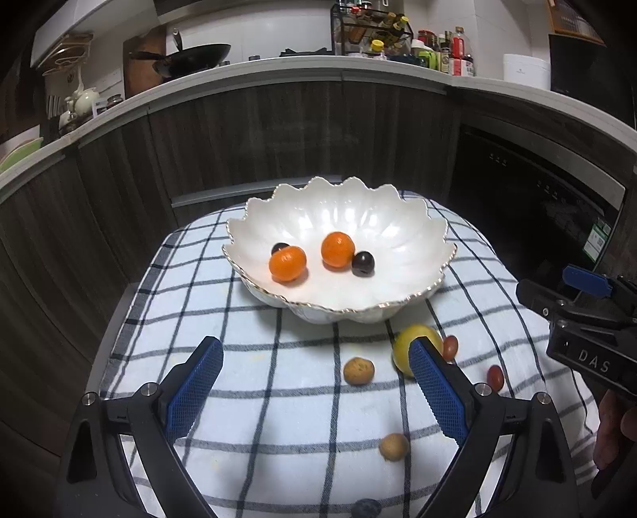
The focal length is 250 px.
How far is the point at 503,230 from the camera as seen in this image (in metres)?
0.54

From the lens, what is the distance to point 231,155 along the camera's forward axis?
651mm

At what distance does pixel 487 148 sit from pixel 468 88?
0.674 ft

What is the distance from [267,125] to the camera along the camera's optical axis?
0.61 meters

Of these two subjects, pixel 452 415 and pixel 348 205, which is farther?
pixel 348 205

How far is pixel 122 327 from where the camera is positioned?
239mm

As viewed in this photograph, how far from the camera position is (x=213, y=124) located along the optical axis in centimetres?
57.6

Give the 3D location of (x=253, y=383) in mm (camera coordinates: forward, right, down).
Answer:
(207, -58, 104)

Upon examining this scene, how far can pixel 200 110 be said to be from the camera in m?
0.54

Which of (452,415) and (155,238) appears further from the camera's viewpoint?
(155,238)

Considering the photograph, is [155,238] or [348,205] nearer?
[348,205]

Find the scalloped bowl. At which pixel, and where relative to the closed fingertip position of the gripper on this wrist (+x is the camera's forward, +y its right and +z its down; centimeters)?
(396,304), offset (5.6, 6.5, -0.8)

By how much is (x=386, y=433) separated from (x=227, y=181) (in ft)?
2.50

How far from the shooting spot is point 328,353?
0.762 ft

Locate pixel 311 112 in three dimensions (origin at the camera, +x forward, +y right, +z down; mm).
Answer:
(599, -10, -456)

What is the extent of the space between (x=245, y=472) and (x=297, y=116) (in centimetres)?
76.0

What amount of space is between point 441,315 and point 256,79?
2.312 feet

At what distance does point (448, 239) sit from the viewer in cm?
36.7
